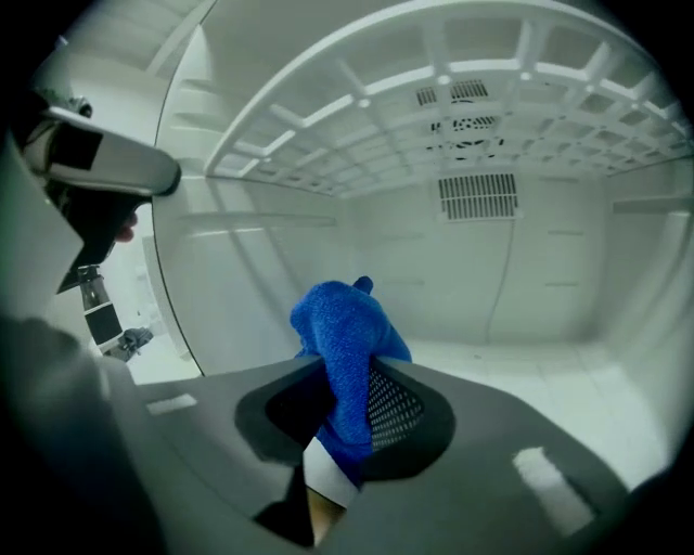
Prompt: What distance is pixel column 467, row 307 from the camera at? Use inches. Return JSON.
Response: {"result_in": 6.9}

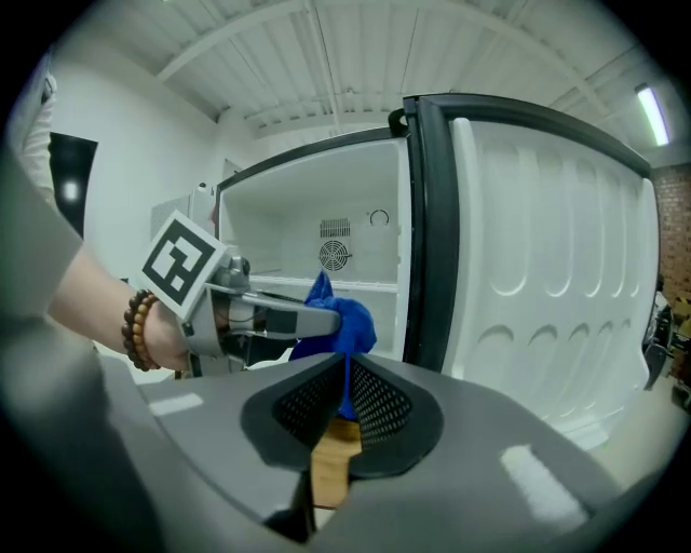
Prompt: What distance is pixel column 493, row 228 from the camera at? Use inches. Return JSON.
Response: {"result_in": 4.5}

